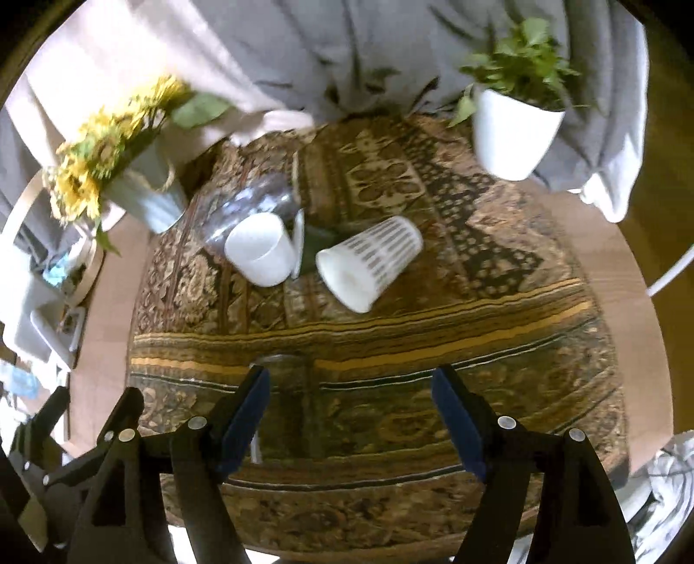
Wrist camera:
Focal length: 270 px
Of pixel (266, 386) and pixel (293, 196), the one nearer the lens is pixel (266, 386).
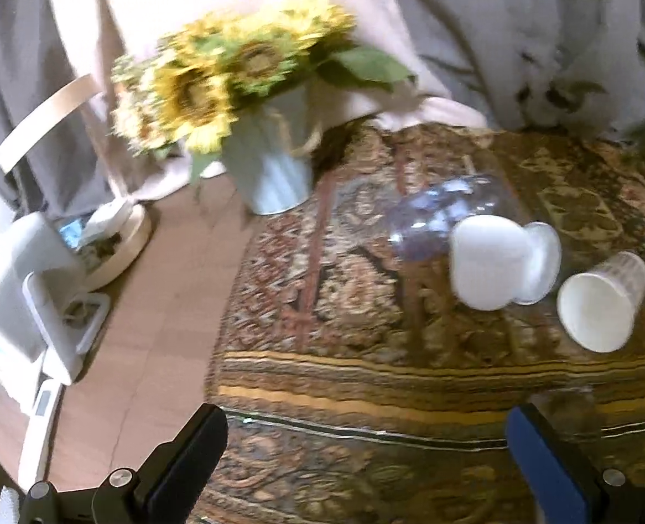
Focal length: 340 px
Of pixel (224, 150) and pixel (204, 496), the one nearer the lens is pixel (204, 496).
